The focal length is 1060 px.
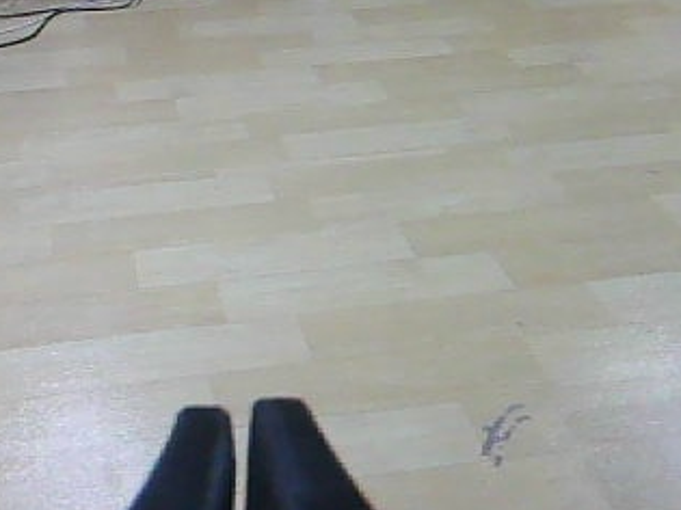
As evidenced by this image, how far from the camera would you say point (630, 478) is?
1.408m

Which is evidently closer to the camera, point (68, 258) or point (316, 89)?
point (68, 258)

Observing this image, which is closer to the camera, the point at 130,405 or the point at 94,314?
the point at 130,405

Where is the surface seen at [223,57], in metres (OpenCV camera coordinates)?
(-0.287, -0.492, 2.628)

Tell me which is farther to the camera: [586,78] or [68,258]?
[586,78]

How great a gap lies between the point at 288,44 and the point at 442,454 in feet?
4.993

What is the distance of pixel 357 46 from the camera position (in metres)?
2.689

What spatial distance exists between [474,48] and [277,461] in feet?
8.699

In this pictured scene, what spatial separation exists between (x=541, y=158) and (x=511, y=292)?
1.603 feet

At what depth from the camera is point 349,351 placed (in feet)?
5.318

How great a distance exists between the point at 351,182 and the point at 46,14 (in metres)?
1.294

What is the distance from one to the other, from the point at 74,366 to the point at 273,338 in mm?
304

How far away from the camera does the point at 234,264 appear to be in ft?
5.965

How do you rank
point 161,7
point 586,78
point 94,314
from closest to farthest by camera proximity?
point 94,314
point 586,78
point 161,7

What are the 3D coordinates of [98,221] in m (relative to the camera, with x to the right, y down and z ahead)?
(-0.444, -0.060, 1.935)

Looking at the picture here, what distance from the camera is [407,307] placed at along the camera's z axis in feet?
5.641

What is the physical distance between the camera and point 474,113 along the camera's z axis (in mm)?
2343

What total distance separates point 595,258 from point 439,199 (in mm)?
311

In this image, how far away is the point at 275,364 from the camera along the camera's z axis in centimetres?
158.5

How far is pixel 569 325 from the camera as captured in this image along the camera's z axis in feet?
5.534

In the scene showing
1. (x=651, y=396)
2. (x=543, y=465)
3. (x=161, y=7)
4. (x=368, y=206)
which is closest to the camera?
(x=543, y=465)

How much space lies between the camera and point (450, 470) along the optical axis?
1411 mm

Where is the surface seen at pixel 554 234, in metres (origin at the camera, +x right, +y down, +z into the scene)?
(0.374, -0.037, 1.919)
